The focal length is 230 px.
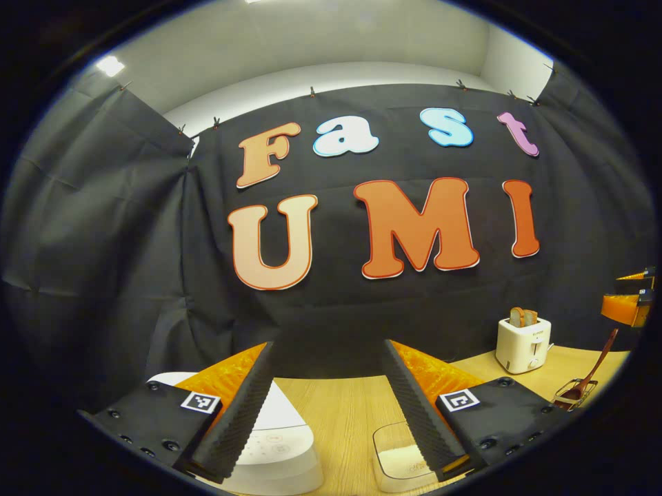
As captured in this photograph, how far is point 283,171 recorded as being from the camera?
77.2 centimetres

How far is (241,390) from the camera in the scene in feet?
0.260

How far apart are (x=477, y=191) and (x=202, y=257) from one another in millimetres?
1092

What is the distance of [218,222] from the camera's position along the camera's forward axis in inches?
32.70

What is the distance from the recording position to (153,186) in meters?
0.742

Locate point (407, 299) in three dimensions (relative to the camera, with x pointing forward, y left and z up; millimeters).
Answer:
(604, -224, -170)

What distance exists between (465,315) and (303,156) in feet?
2.809

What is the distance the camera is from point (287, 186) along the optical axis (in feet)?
2.439

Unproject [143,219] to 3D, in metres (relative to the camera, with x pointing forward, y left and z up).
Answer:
(0.661, 0.775, 0.139)

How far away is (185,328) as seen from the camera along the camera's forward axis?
674mm

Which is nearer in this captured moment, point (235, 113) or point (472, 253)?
point (472, 253)

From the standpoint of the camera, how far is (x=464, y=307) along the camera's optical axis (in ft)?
1.881

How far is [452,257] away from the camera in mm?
584

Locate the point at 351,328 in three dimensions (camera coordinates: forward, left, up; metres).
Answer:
(0.627, -0.063, -0.277)

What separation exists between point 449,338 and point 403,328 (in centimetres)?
17.1

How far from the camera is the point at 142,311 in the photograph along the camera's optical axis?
555 mm

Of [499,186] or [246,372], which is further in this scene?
[499,186]

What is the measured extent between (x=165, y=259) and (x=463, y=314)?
44.69 inches

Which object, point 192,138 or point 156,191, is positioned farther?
point 192,138

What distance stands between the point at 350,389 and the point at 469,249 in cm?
61.3

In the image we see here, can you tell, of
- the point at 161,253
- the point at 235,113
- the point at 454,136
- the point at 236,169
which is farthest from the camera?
the point at 235,113

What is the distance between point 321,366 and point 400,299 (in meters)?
0.371

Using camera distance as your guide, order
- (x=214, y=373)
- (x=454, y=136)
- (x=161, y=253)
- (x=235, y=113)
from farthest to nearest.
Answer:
(x=235, y=113), (x=161, y=253), (x=454, y=136), (x=214, y=373)
